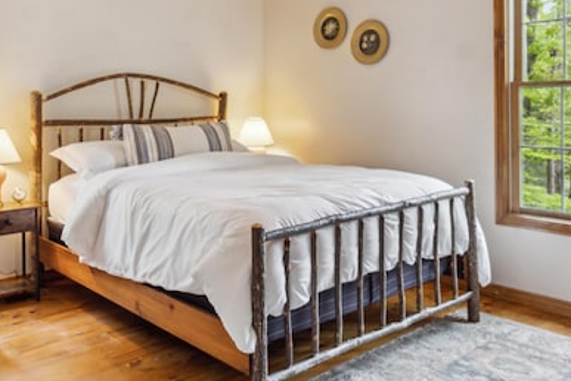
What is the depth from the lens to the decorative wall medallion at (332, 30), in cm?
478.5
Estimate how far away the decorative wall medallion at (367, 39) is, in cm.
448.0
